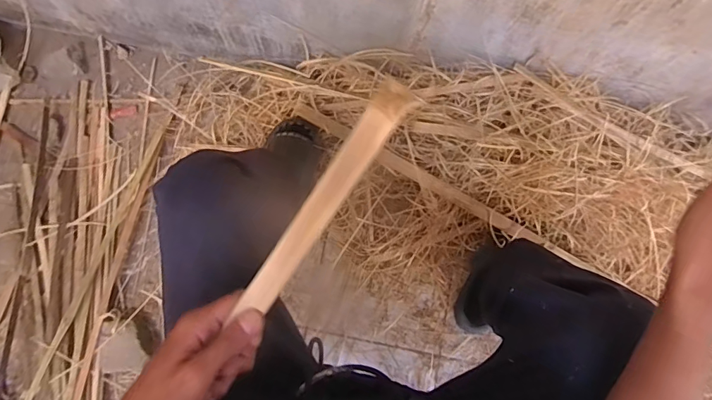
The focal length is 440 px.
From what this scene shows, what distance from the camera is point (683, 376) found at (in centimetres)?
33.8

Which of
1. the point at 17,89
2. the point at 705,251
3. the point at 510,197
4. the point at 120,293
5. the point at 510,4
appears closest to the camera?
the point at 705,251

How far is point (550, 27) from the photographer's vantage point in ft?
2.47

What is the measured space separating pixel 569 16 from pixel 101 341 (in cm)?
106.8

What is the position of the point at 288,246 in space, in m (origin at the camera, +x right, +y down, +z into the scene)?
(-0.055, 0.038, 0.360)

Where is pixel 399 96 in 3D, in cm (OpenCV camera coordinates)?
(3.2, -7.8, 32.9)

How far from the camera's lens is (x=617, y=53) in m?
0.78

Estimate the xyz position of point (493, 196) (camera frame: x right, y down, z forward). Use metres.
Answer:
(0.279, -0.008, 0.894)

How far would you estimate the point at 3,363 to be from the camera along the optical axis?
35.13 inches

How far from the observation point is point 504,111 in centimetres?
88.2

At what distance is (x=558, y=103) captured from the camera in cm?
86.3

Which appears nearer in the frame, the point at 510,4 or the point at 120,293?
the point at 510,4

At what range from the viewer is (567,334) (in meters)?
0.47

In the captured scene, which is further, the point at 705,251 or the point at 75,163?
the point at 75,163

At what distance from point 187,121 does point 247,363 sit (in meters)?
0.73

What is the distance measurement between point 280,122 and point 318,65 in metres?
0.17

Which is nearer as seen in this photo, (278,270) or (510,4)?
(278,270)

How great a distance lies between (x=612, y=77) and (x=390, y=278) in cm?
60.1

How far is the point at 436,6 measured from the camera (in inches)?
29.91

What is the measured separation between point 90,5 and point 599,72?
1.07m

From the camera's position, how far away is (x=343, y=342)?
37.04 inches

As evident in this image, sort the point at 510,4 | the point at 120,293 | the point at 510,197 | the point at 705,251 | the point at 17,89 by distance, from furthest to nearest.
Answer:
the point at 17,89
the point at 120,293
the point at 510,197
the point at 510,4
the point at 705,251

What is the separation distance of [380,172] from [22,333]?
81.9 centimetres
